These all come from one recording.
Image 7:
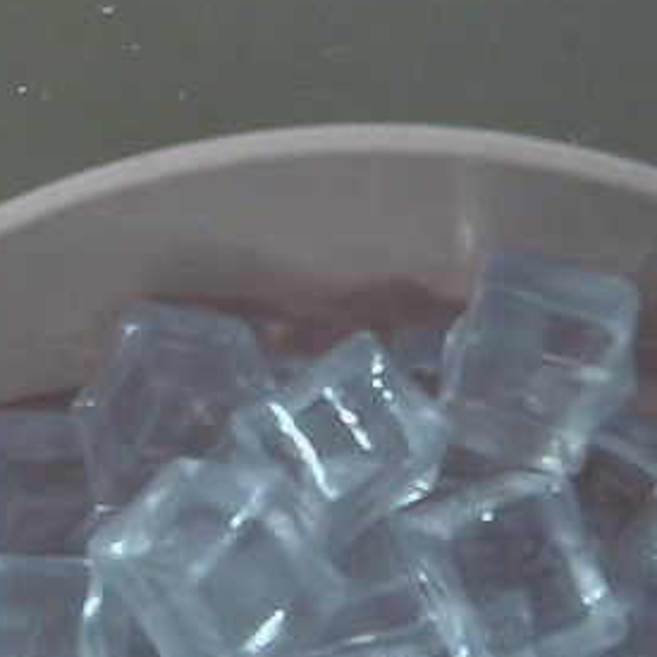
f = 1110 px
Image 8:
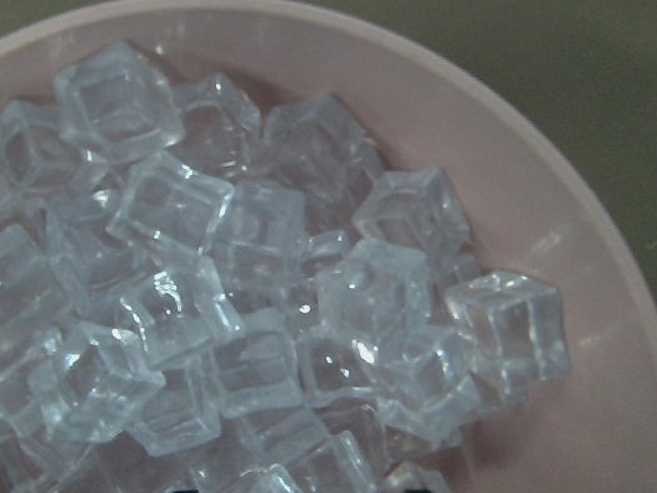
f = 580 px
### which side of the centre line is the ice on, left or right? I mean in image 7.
Right

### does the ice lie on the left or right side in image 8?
Left

